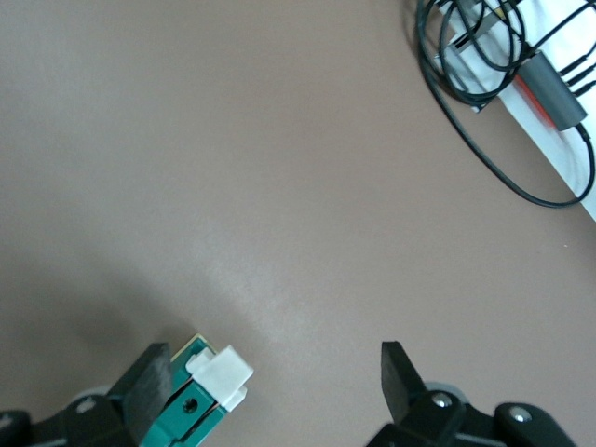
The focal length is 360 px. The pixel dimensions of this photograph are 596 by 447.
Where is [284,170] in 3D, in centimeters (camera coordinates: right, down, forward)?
(-1.4, -4.6, 30.8)

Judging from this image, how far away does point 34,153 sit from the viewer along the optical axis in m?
0.249

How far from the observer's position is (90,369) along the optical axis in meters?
0.238

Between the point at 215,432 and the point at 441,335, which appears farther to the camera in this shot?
the point at 441,335

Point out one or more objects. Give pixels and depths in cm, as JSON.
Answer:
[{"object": "switch", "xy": [191, 410], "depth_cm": 21.3}]

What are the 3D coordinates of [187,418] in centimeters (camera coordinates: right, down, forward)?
(-6.6, 11.3, 20.9)

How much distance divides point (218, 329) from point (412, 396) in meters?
0.185

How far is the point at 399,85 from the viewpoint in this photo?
0.366 metres

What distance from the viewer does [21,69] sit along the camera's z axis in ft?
0.841

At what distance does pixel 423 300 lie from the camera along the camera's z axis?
33.0 cm

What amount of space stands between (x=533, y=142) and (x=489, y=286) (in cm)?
18.7

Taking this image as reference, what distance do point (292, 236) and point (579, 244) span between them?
34.7 centimetres

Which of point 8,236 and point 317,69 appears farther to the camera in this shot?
point 317,69

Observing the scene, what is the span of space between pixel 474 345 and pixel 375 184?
7.08 inches

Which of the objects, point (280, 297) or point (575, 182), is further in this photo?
point (575, 182)

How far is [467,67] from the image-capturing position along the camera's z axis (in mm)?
404

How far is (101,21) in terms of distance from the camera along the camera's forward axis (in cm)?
28.0

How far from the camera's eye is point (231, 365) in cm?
22.0
